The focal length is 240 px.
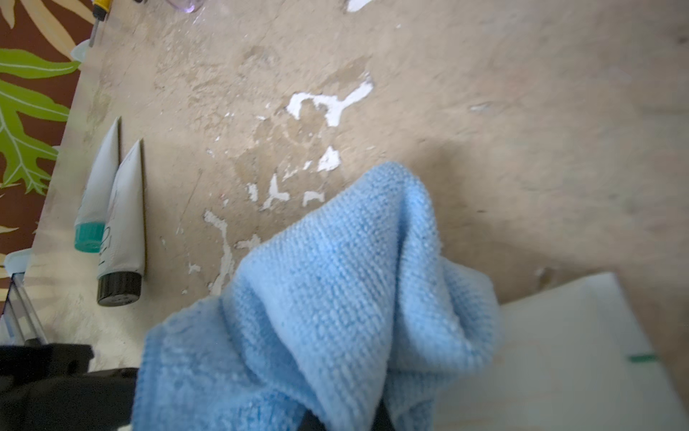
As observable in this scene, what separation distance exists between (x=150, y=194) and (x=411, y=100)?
25.9 cm

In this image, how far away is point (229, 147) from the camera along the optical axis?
0.191 metres

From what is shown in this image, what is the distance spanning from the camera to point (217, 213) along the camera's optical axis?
0.187 meters

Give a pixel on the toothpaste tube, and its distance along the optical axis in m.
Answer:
(125, 224), 0.223 m

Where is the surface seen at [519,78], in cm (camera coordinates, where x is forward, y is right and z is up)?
(10.2, 7.5, 5.4)

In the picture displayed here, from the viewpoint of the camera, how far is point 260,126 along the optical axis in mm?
176

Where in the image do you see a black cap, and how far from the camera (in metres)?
(119, 289), 0.198 metres

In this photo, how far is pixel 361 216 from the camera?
0.075 m

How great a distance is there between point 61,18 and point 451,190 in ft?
2.348

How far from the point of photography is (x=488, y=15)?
111mm

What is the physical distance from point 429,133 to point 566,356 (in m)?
0.096

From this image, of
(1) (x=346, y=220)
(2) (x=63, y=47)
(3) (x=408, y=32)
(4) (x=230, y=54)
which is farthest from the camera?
(2) (x=63, y=47)

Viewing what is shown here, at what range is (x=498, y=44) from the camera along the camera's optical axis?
0.353 feet

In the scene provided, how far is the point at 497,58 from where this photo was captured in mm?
107

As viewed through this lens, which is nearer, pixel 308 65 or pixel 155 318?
pixel 308 65

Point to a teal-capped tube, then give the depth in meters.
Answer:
(99,194), 0.255 meters

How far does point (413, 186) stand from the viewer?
8.1cm

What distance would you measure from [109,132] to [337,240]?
0.381 metres

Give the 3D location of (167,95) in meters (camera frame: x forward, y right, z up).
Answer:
(0.254, -0.185, 0.117)

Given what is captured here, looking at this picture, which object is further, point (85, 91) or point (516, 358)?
point (85, 91)
